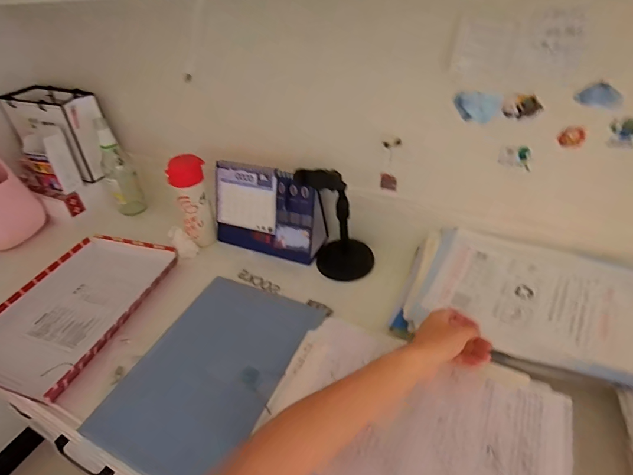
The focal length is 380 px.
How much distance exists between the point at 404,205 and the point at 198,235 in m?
0.430

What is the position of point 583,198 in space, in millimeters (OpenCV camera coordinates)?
(385, -57, 567)

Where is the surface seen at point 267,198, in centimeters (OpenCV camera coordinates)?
(-9.7, -7.6, 73.0)

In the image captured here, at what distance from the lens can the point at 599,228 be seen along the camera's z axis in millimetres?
574

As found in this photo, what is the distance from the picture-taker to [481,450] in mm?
412

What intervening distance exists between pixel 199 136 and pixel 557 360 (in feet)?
2.688

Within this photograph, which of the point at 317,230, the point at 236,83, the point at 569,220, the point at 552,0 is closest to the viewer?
the point at 552,0

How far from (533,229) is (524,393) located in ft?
0.885

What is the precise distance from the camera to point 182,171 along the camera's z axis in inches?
28.47

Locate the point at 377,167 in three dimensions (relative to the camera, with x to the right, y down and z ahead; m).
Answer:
(0.109, -0.129, 0.695)

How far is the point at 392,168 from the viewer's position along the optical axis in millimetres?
681

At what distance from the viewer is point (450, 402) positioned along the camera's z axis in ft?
1.483

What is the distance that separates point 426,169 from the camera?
0.650 meters

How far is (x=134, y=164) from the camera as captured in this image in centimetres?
87.1

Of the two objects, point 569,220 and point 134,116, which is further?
point 134,116

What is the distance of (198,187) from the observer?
0.738 metres

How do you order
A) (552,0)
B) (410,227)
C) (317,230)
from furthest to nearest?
1. (317,230)
2. (410,227)
3. (552,0)

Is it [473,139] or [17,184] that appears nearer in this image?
[473,139]

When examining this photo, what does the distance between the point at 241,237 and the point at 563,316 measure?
0.562 metres

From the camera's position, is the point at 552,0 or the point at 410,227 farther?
the point at 410,227

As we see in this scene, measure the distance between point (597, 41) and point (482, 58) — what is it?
4.93 inches

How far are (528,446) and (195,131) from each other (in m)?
0.838

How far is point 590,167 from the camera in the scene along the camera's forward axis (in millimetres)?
544
